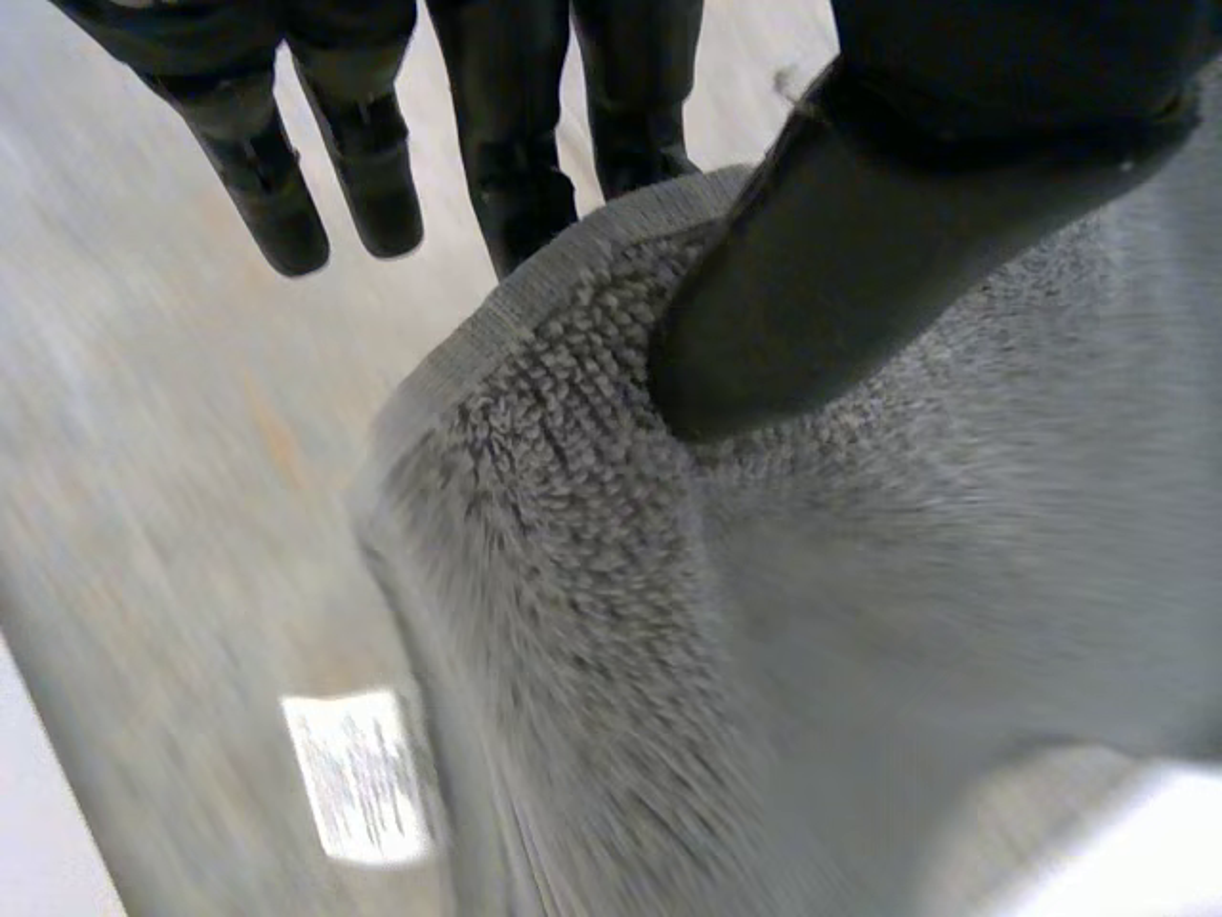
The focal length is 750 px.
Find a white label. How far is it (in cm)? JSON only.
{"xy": [361, 776], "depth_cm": 53.1}
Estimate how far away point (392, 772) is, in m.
0.535
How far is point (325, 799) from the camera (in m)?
0.525
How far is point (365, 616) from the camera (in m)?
0.556
